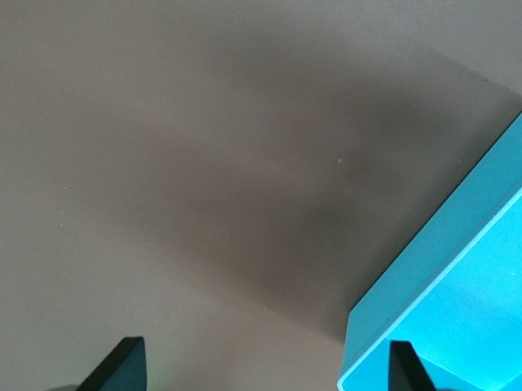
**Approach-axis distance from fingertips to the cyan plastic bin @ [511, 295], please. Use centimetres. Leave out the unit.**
27.9

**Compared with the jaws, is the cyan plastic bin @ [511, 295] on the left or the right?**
right

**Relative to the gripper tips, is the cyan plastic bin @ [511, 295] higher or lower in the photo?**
higher

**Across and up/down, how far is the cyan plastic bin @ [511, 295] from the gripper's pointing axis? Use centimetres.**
right: 24.8, down: 7.8

